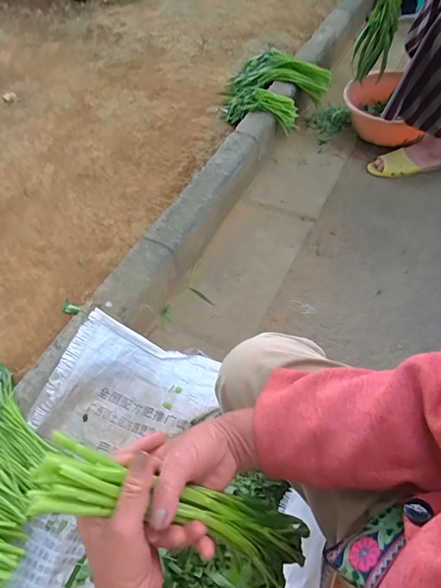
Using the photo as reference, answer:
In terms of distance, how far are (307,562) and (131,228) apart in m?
0.90

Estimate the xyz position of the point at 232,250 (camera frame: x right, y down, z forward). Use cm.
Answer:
(3.4, -12.6, 115.8)

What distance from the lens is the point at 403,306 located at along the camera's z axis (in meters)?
1.02

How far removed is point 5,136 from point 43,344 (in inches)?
36.55

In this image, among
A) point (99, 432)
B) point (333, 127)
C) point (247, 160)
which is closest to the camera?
point (99, 432)

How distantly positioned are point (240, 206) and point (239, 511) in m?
1.00

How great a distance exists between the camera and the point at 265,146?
1286 millimetres

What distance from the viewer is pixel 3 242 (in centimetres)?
117.0

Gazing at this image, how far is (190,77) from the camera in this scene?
5.076ft

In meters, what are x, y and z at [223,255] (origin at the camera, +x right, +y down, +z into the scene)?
(0.009, -0.112, 1.154)

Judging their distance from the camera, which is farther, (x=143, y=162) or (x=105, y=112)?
(x=105, y=112)

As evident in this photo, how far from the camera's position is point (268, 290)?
1096 mm

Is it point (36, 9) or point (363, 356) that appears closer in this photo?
point (363, 356)

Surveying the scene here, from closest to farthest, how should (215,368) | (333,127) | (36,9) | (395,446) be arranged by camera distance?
(395,446), (215,368), (333,127), (36,9)

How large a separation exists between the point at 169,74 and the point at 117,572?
1.68 metres

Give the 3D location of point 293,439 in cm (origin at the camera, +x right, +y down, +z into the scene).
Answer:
(6.8, 13.5, 37.0)

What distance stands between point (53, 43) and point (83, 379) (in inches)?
66.98

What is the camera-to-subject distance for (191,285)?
3.691 feet

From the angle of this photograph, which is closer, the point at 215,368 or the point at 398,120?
the point at 215,368

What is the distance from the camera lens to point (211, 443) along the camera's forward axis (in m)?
0.36

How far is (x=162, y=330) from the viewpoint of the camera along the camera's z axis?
1.05m

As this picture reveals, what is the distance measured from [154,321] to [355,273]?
1.857 ft

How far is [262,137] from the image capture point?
4.140 feet
